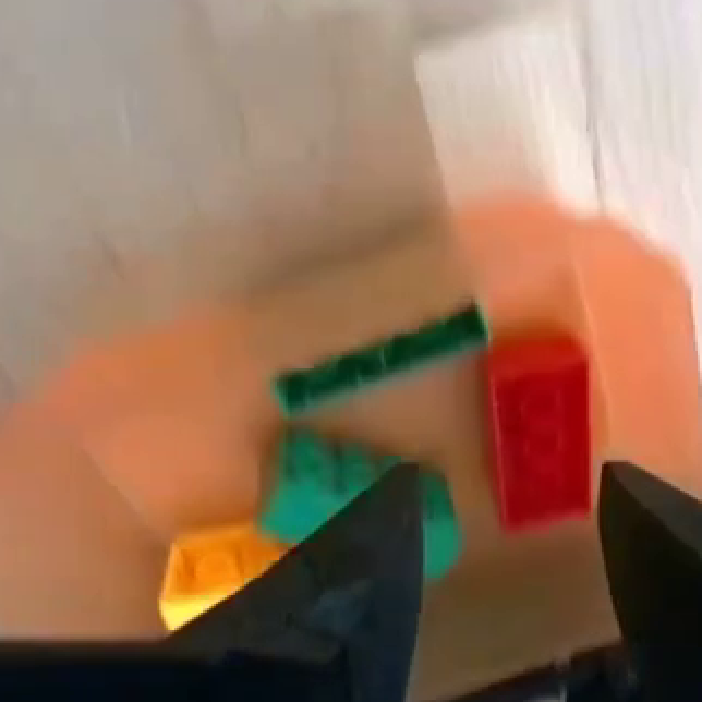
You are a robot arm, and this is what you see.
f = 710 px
**What width must the gripper clear to close on the red brick?**
3.2 centimeters

**The orange bin near (628, 312) from the red brick near (539, 428), distance?**
5.1 centimeters

